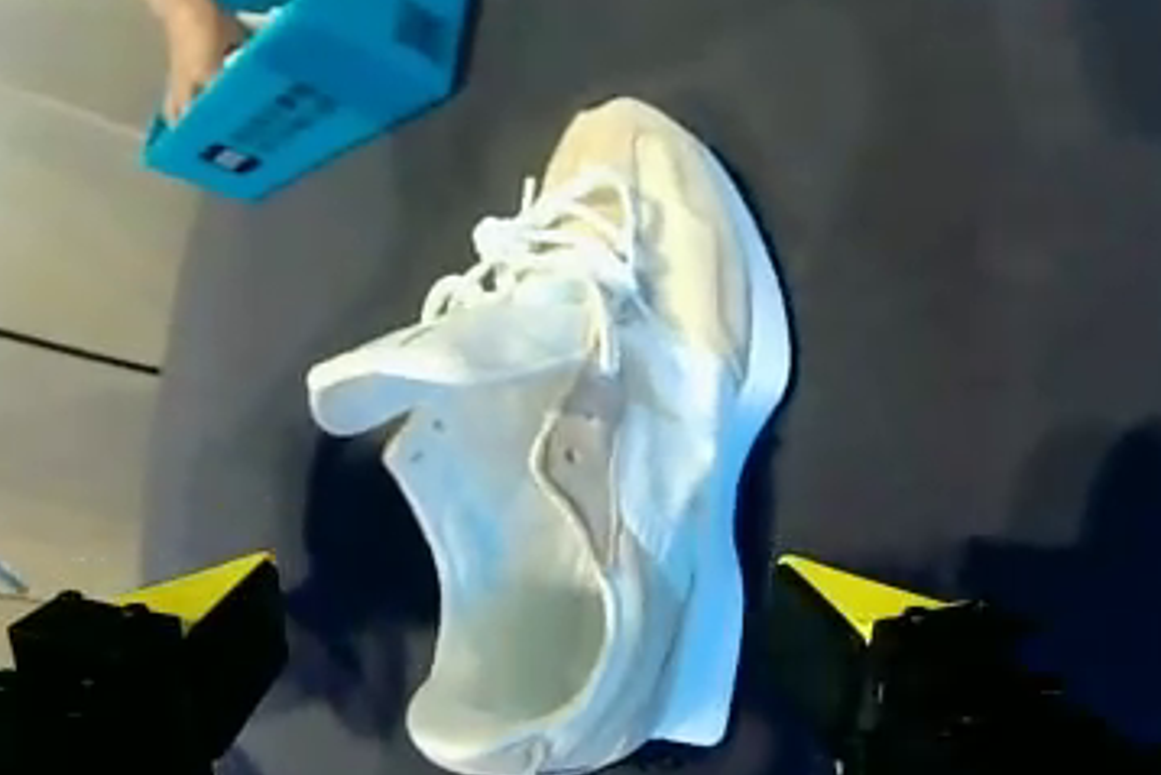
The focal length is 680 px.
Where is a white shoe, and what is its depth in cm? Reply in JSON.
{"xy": [588, 384], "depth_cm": 21.0}
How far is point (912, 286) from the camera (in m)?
0.24
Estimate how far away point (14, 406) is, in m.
1.28
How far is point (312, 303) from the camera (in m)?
0.56
